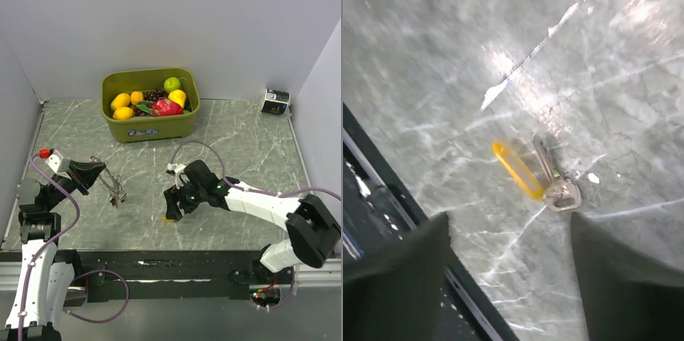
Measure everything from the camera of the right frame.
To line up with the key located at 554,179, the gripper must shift right.
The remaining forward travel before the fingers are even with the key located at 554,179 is 48 millimetres.
